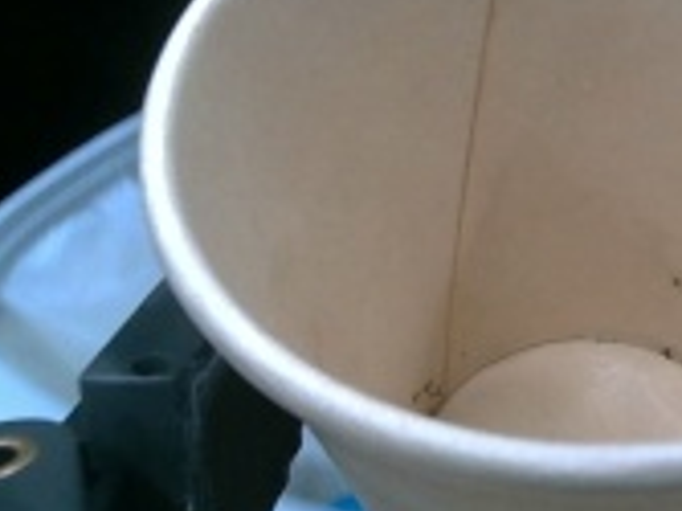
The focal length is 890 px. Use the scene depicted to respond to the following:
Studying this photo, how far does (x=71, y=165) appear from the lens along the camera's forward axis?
0.274 meters

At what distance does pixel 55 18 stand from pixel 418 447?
1.656m

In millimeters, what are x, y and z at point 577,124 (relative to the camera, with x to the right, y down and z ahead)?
(32, -17, 115)

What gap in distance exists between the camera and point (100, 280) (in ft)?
0.923

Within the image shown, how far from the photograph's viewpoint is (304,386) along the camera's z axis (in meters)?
0.053

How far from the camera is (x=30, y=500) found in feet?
0.218

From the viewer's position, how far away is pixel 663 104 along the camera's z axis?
0.104m

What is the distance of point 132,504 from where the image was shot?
0.075 meters

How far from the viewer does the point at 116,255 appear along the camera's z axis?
0.287 m

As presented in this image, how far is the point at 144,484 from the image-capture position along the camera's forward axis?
7.5 centimetres

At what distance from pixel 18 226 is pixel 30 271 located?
1.3cm

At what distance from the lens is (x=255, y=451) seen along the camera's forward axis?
3.26 inches

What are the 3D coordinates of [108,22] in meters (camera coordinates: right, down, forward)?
(-0.395, -0.407, 1.613)

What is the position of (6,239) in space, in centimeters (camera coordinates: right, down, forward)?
(-8.8, -0.5, 25.8)
